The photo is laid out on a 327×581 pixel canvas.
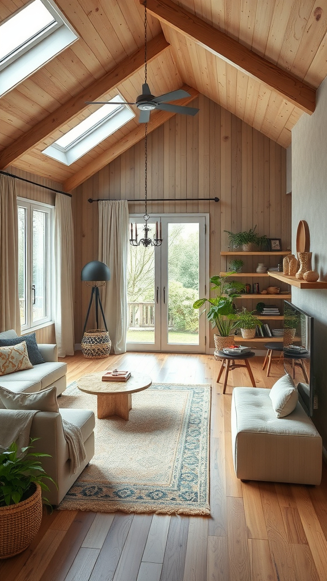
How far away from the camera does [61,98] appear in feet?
16.9

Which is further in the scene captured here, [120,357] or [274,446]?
[120,357]

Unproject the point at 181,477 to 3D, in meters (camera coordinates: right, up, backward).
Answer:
(0.13, -1.34, -3.21)

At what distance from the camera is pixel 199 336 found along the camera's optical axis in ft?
24.6

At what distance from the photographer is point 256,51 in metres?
4.06

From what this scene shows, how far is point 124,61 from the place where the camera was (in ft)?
17.2

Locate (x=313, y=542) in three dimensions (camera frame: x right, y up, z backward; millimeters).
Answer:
(825, -1387, -2467)

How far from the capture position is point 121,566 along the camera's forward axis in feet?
7.47

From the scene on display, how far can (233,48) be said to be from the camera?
4.16 metres

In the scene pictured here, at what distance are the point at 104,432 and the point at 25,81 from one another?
3493mm

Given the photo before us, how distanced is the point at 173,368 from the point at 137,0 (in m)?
4.46

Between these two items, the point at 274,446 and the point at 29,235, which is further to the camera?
the point at 29,235

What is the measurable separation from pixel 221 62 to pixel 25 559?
5.20 meters

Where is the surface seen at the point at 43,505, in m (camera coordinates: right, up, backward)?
(-0.75, -1.35, -2.82)

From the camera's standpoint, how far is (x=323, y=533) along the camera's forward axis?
2.55 meters

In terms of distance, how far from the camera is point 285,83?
155 inches

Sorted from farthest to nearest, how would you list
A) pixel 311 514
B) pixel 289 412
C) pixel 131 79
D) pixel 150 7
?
pixel 131 79, pixel 150 7, pixel 289 412, pixel 311 514

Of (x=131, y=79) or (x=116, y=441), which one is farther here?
(x=131, y=79)

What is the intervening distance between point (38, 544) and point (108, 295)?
5251 millimetres

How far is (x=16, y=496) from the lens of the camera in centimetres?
229

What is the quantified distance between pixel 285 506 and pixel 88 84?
4.78 m

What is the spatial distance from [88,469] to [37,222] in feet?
13.9

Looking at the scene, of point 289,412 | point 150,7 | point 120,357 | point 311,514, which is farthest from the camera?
point 120,357
